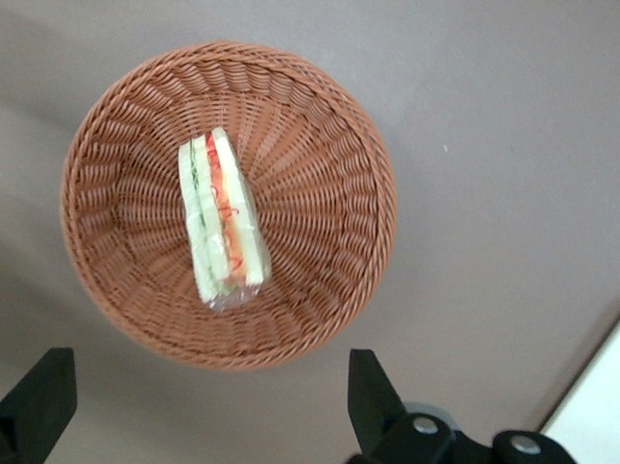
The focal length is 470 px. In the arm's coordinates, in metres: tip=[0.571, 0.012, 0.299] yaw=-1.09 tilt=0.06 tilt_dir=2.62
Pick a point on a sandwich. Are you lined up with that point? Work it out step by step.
Sandwich: at (221, 218)
Going straight down, the gripper lands at: (245, 223)
Gap right in the picture: about -0.020 m
Gap up in the picture: about 0.003 m
Picture right, in the arm's axes = (cos(yaw), sin(yaw)) = (cos(-1.09), sin(-1.09)) = (0.462, -0.887)
Picture up, in the arm's axes = (-sin(yaw), cos(yaw)) = (0.887, 0.462)
Move = gap right * picture right + gap up * picture up = -0.020 * (0.462, -0.887) + 0.003 * (0.887, 0.462) = (-0.007, 0.019) m
Goal = tip + move = (0.571, 0.012) + (-0.007, 0.019) = (0.564, 0.031) m
Distance to move = sqrt((-0.007)^2 + 0.019^2) = 0.02025 m
Lined up (within 0.02 m)? 0.02025 >= 0.02, so no
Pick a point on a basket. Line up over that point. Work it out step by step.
Basket: at (343, 272)
Going straight down, the gripper lands at: (245, 223)
Gap right in the picture: about 0.087 m
Gap up in the picture: about -0.063 m
Picture right, in the arm's axes = (cos(yaw), sin(yaw)) = (cos(-1.09), sin(-1.09)) = (0.462, -0.887)
Picture up, in the arm's axes = (-sin(yaw), cos(yaw)) = (0.887, 0.462)
Move = gap right * picture right + gap up * picture up = 0.087 * (0.462, -0.887) + (-0.063) * (0.887, 0.462) = (-0.016, -0.106) m
Goal = tip + move = (0.571, 0.012) + (-0.016, -0.106) = (0.555, -0.094) m
Distance to move = sqrt((-0.016)^2 + (-0.106)^2) = 0.107 m
Lined up before moving (within 0.02 m)? 0.107 >= 0.02, so no
